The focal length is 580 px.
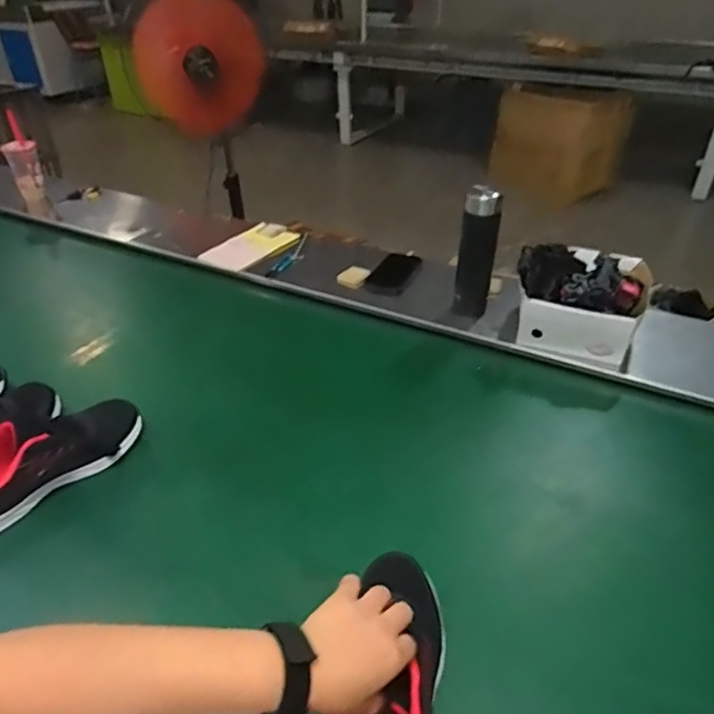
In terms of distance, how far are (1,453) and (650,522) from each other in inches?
32.90

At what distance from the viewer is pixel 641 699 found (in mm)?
585

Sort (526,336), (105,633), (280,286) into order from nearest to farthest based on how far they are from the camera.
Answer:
(105,633)
(526,336)
(280,286)

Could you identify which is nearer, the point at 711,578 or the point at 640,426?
the point at 711,578

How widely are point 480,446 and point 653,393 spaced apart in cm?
29.7

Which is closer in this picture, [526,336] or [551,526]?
[551,526]

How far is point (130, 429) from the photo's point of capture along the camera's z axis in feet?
2.67

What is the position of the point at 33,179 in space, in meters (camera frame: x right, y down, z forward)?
(-0.857, -0.466, 1.561)

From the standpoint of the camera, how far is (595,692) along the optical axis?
592 mm

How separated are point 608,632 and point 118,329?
907mm

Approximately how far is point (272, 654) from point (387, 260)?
3.155 feet

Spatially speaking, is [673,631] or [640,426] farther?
[640,426]

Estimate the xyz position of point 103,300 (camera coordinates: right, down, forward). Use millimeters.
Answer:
(-501, -109, 1151)

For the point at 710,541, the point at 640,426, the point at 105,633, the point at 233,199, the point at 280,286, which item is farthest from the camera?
the point at 233,199

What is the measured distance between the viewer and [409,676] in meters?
0.46

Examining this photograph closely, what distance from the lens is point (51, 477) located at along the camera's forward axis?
0.74 meters

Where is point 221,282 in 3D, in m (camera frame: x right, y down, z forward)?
(-0.274, -0.148, 1.187)

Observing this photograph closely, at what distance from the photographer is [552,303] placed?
37.33 inches

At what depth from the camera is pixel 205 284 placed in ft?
3.88

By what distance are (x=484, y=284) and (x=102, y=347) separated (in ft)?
2.25

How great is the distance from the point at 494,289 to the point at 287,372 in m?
0.50

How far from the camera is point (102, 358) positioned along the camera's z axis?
100.2 cm

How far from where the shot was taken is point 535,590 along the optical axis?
0.69 m
